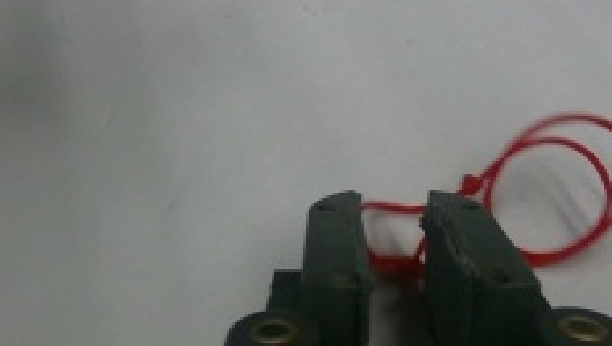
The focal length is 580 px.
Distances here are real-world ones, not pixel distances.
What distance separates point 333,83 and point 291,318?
0.086 m

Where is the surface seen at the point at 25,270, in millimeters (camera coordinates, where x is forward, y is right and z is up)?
(125, -60, -21)

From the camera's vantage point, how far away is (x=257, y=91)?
0.477ft

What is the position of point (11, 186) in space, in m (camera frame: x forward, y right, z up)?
(0.138, -0.069, -0.003)

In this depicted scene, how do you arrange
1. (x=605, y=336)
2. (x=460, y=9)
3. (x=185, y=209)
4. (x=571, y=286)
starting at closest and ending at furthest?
1. (x=605, y=336)
2. (x=571, y=286)
3. (x=185, y=209)
4. (x=460, y=9)

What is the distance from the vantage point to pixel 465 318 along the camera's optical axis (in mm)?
69

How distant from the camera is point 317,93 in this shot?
142 mm

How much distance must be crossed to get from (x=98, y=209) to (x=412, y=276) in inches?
2.80

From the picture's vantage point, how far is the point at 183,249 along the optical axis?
123 mm

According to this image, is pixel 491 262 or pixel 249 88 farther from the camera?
pixel 249 88

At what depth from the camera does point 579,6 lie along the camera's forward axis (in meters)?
0.147

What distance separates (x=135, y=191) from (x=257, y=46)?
0.050 metres

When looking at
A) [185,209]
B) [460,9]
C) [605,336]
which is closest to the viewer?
[605,336]

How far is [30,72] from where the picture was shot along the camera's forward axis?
0.160 meters

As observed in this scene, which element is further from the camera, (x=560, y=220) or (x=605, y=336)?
(x=560, y=220)

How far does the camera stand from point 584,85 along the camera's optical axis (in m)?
0.132

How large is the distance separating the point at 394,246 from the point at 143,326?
5.2 cm

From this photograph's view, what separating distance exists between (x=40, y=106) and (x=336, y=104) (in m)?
0.076

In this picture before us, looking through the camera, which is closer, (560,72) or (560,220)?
(560,220)

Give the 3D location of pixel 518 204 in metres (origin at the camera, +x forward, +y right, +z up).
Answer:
(0.117, 0.045, -0.007)

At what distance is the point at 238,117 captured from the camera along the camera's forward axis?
0.141 metres

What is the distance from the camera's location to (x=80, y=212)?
13.2cm

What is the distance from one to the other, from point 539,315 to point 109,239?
0.093 meters
